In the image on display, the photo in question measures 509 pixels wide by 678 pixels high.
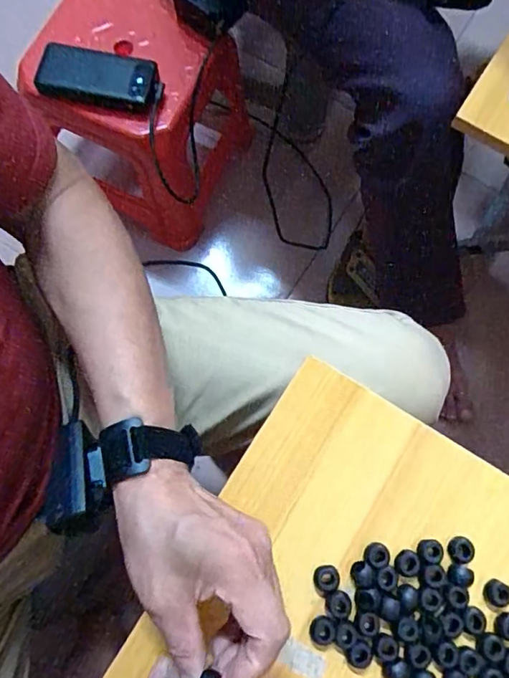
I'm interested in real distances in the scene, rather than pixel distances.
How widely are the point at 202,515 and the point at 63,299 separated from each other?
0.179 metres

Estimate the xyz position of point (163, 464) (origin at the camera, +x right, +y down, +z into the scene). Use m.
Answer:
(-0.057, 0.078, 0.329)

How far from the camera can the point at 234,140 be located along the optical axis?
0.994 m

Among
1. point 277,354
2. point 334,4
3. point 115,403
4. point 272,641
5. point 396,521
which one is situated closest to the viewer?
point 272,641

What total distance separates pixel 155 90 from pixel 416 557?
2.134ft

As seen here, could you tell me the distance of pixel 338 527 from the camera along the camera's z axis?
0.389 m

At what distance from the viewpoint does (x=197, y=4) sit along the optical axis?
738mm

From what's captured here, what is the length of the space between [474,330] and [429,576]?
0.759 m

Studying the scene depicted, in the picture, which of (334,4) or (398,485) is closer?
(398,485)

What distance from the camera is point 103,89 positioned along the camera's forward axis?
2.307ft

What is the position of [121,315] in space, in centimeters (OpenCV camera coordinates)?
(-9.1, -1.6, 35.9)

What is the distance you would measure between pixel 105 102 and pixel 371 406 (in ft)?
1.840

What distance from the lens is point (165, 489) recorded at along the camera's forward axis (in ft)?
1.044

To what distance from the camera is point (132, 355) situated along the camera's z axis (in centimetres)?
35.1

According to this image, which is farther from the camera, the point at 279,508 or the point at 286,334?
the point at 286,334

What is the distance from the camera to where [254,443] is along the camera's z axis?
1.310ft

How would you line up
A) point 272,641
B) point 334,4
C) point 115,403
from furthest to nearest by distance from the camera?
point 334,4 → point 115,403 → point 272,641

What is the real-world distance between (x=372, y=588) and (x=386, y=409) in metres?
0.126

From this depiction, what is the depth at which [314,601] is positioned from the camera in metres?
0.372

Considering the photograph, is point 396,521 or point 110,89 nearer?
point 396,521

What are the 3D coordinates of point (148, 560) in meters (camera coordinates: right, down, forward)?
(-0.060, 0.126, 0.299)

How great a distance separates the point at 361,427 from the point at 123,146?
555 mm

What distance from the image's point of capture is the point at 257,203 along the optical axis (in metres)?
1.076
